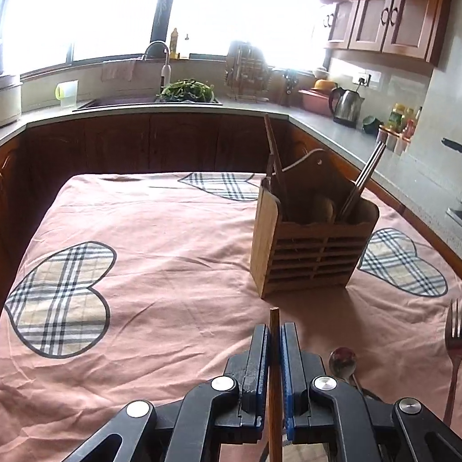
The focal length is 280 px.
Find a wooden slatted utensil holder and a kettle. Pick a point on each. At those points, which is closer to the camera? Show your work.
Wooden slatted utensil holder: at (302, 251), depth ≈ 34.0 cm
Kettle: at (347, 107), depth ≈ 140.2 cm
Comparison: 34.0 < 140.2
Answer: wooden slatted utensil holder
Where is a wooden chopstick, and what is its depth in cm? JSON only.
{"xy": [275, 372], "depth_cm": 11.1}
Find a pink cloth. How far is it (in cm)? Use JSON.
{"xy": [178, 291], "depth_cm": 34.5}
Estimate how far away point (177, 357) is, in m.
0.27
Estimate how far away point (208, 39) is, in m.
1.46
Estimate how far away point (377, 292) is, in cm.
42.2
